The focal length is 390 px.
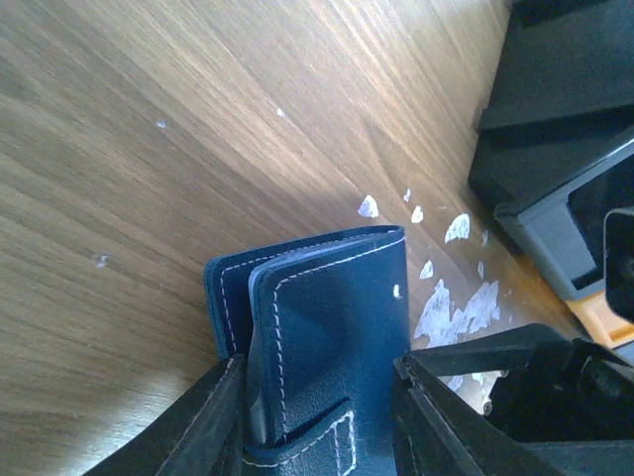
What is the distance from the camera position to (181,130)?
0.330 feet

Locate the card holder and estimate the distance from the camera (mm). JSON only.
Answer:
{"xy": [327, 327], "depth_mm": 99}

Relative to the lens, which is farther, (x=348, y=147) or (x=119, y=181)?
(x=348, y=147)

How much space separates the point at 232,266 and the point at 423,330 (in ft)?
0.390

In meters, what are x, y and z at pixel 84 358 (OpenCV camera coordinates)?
(-0.052, 0.026, 0.087)

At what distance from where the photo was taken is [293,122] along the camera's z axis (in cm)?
12.5

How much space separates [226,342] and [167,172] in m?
0.045

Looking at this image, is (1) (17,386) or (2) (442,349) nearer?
(1) (17,386)

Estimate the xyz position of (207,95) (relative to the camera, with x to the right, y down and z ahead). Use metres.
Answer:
(-0.029, -0.040, 0.105)

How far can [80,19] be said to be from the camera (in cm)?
8.4

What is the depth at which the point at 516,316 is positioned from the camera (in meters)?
0.261

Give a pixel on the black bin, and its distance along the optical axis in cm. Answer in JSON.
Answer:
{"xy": [545, 223], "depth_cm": 18.2}

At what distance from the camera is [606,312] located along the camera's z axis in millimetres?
270

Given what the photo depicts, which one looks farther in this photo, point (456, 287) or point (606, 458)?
point (456, 287)

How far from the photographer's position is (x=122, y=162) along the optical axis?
9.1 centimetres

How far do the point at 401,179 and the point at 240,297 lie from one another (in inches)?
3.87

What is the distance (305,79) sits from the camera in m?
0.128

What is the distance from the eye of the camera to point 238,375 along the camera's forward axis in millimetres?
87
